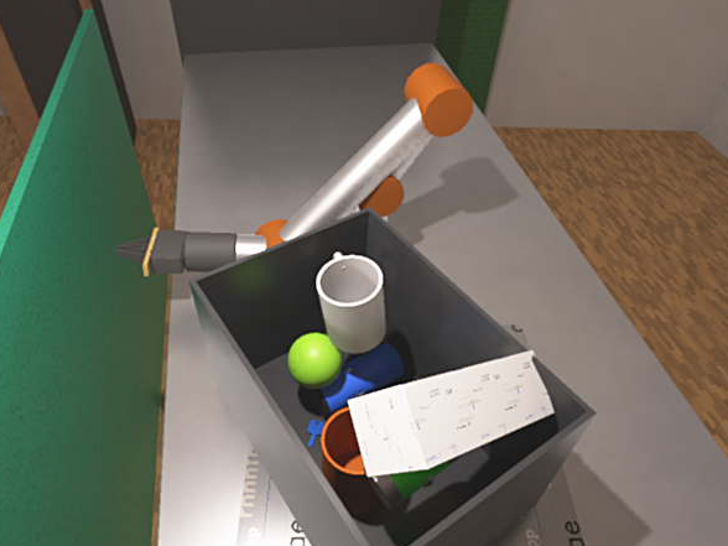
distance from camera to the box at (447,414) (centimetres):
46
the point at (651,209) z-depth (centimetres):
252
camera range to the mug at (352,287) (centimetres):
71
